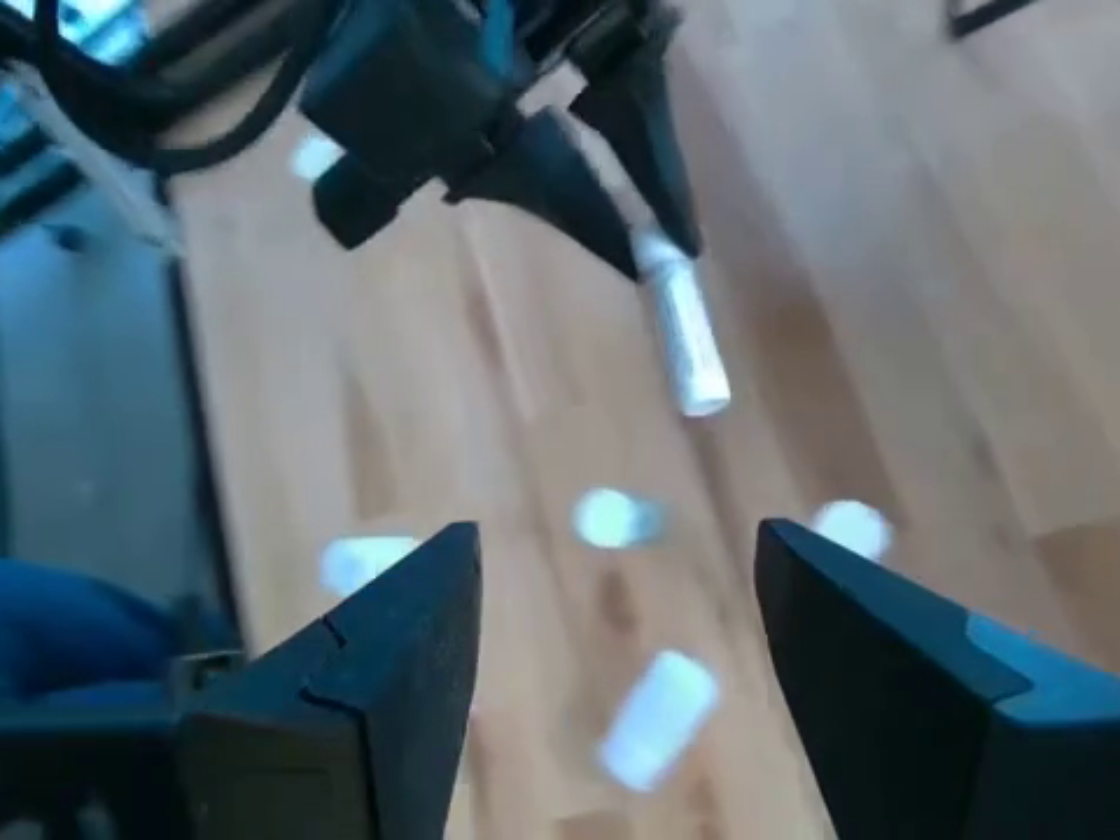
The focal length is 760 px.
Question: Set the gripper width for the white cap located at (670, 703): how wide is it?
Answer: About 4 cm

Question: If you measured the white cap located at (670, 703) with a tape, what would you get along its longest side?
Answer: About 7 cm

